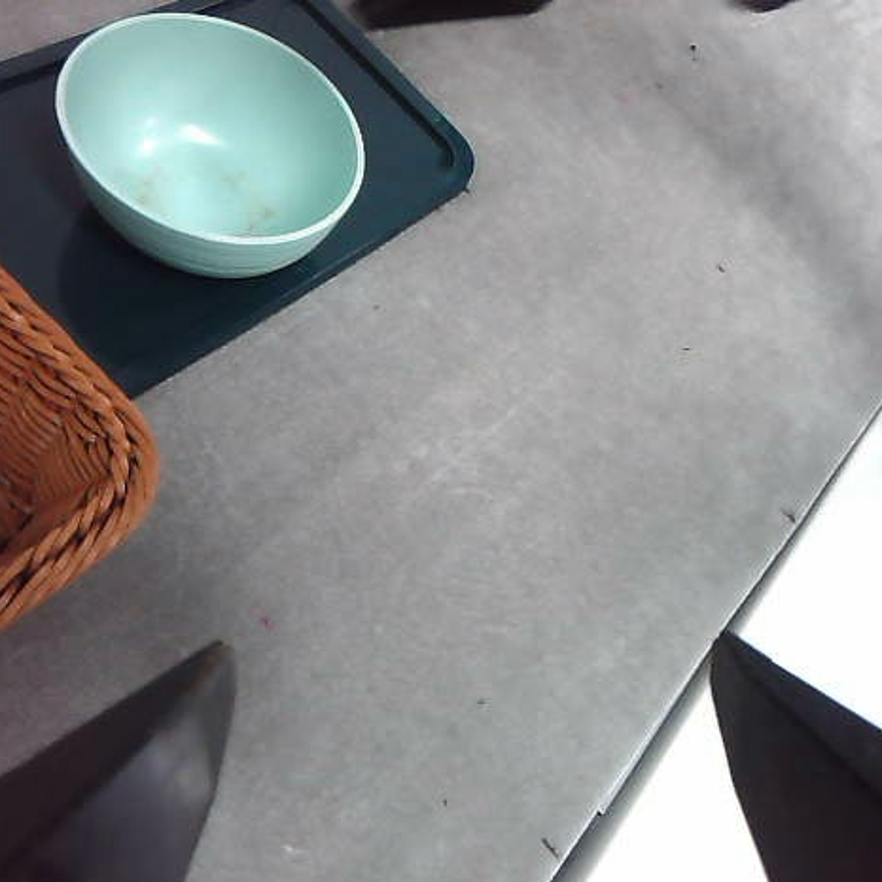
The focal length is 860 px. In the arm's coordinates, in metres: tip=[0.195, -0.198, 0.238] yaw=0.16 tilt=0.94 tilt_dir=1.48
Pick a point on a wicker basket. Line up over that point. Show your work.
Wicker basket: pixel (10, 464)
Spot straight below the gripper: (282, 850)
Error right in the picture ≈ -0.113 m
Error up in the picture ≈ 0.118 m
Picture right, in the arm's axes = (cos(yaw), sin(yaw)) = (cos(0.16), sin(0.16)) = (0.987, 0.159)
Picture up, in the arm's axes = (-sin(yaw), cos(yaw)) = (-0.159, 0.987)
Move = error right × picture right + error up × picture up = -0.113 × (0.987, 0.159) + 0.118 × (-0.159, 0.987) = (-0.130, 0.098) m
Goal = tip + move = (0.195, -0.198) + (-0.130, 0.098) = (0.065, -0.100) m
Distance to move = √((-0.130)² + 0.098²) = 0.163 m
Lined up to begin with (within 0.02 m)? 0.163 ≥ 0.02, so no
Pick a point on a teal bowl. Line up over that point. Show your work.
Teal bowl: pixel (216, 146)
Spot straight below the gripper: (282, 850)
Error right in the picture ≈ -0.069 m
Error up in the picture ≈ 0.301 m
Picture right, in the arm's axes = (cos(yaw), sin(yaw)) = (cos(0.16), sin(0.16)) = (0.987, 0.159)
Picture up, in the arm's axes = (-sin(yaw), cos(yaw)) = (-0.159, 0.987)
Move = error right × picture right + error up × picture up = -0.069 × (0.987, 0.159) + 0.301 × (-0.159, 0.987) = (-0.116, 0.286) m
Goal = tip + move = (0.195, -0.198) + (-0.116, 0.286) = (0.079, 0.088) m
Distance to move = √((-0.116)² + 0.286²) = 0.309 m
Lined up to begin with (within 0.02 m)? 0.309 ≥ 0.02, so no
